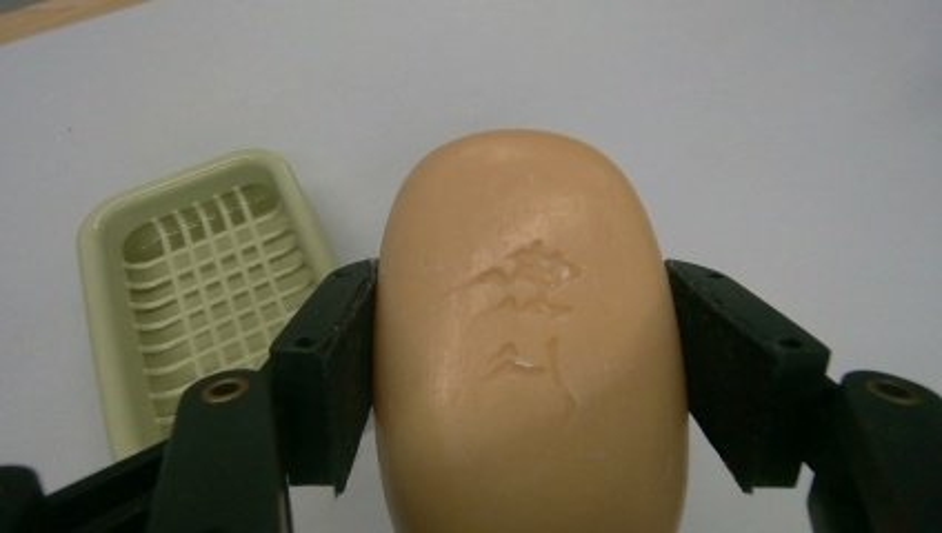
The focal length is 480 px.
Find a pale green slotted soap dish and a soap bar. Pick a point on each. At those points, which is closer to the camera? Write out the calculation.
Pale green slotted soap dish: at (207, 260), depth ~ 19.8 cm
Soap bar: at (532, 400), depth ~ 7.2 cm
Compare the depths: 7.2 < 19.8
Closer to the camera: soap bar
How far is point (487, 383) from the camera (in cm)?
7.3
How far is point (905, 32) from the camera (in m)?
0.288
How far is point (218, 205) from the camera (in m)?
0.209
